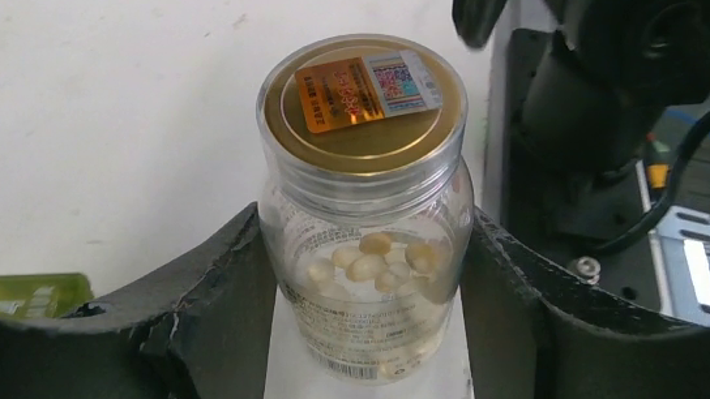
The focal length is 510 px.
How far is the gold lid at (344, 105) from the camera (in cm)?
10.0
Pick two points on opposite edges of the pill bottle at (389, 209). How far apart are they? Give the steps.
Physical size ~ 5.0 cm
Endpoints: (259, 211), (471, 208)
Size in pixels = sqrt((471 - 259)**2 + (211 - 208)**2) = 212 px
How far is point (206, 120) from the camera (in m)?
0.278
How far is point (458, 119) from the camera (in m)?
0.096
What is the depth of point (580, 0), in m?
0.179
